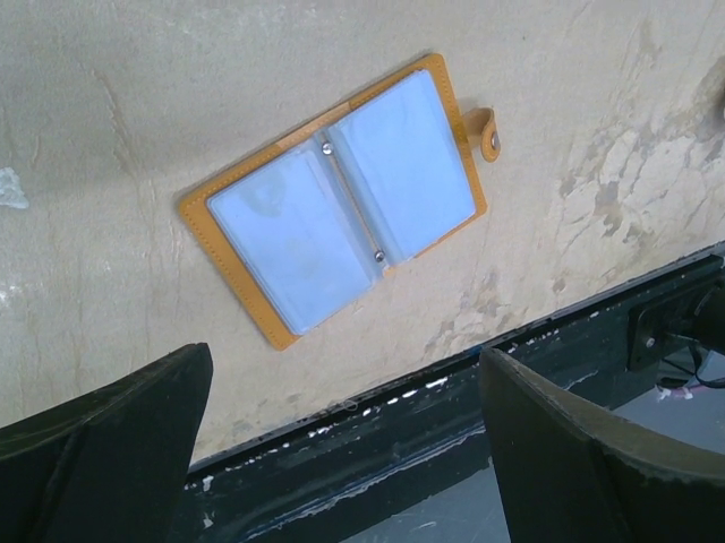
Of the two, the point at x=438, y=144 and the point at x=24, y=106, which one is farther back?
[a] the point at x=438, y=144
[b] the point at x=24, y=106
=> [a]
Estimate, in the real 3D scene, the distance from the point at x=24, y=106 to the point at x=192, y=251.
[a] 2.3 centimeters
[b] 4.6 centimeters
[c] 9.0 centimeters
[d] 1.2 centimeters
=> [c]
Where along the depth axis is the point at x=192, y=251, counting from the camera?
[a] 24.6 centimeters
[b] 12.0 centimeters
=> [a]
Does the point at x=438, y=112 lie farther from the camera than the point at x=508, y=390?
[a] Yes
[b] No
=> [a]
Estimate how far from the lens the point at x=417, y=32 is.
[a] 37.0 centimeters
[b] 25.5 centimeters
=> [b]
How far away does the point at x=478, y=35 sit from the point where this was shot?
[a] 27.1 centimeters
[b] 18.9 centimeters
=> [a]
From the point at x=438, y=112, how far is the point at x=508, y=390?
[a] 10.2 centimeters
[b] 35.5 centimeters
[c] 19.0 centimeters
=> [c]
